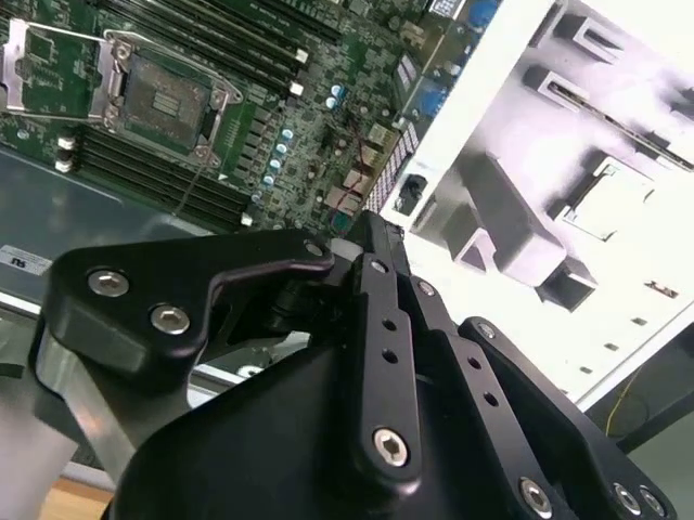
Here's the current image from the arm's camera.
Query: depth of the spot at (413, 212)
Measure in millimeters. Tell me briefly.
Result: Along the camera's viewing axis, the spot at (413, 212) is 198 mm out.
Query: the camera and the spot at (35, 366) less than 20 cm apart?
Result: yes
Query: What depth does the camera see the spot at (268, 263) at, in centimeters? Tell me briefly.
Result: The distance from the camera to the spot at (268, 263) is 9.7 cm.
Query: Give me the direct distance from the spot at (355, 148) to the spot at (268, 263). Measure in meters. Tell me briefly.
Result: Measured point to point, the spot at (355, 148) and the spot at (268, 263) are 0.253 m apart.
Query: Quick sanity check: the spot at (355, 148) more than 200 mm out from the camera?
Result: yes
